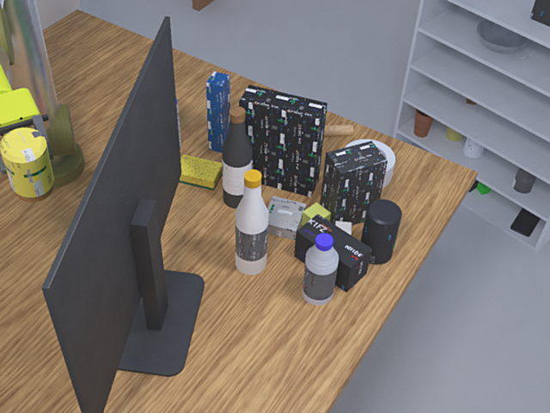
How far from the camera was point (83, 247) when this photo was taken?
2.812ft

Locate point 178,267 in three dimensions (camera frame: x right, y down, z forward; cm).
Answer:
(-18.5, 11.6, 135.9)

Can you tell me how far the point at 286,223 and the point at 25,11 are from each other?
61.8cm

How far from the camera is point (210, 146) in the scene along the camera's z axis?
158.8 cm

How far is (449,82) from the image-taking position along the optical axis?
7.576 ft

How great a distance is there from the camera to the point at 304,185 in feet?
4.871

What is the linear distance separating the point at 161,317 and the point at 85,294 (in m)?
0.365

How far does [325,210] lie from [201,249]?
0.849 feet

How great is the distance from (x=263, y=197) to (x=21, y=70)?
1.757ft

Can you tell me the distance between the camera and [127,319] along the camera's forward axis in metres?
1.108

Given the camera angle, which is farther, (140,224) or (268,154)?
(268,154)

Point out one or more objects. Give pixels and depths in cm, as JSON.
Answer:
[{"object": "can", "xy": [381, 230], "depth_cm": 130.6}, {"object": "sponge", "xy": [200, 172], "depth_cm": 150.3}]

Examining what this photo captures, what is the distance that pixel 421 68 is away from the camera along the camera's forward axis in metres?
2.358

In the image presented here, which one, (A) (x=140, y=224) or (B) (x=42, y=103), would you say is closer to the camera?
(A) (x=140, y=224)

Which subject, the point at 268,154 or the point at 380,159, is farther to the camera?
the point at 268,154

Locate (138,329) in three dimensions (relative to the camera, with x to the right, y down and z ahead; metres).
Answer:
(-0.239, 0.215, 1.245)

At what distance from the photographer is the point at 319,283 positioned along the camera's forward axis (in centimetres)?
126.2

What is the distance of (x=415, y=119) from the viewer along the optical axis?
98.86 inches
